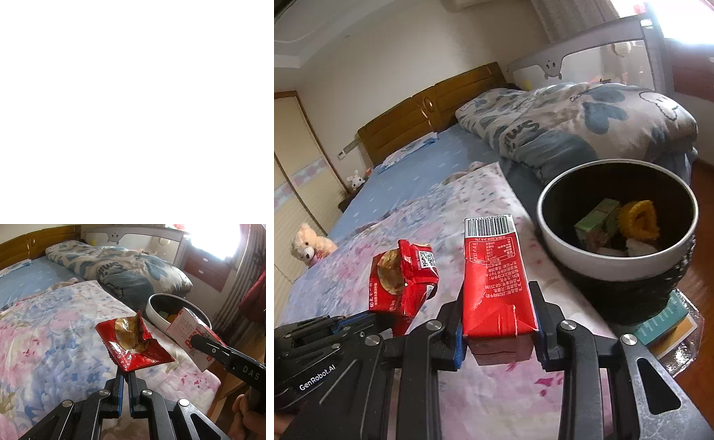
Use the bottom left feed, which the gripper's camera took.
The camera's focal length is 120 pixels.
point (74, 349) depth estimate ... 18.3 cm
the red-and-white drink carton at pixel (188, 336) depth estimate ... 15.2 cm
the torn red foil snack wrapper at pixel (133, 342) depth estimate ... 12.3 cm
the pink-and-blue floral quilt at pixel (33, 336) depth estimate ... 18.0 cm
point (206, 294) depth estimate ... 136.7 cm
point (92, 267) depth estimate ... 52.7 cm
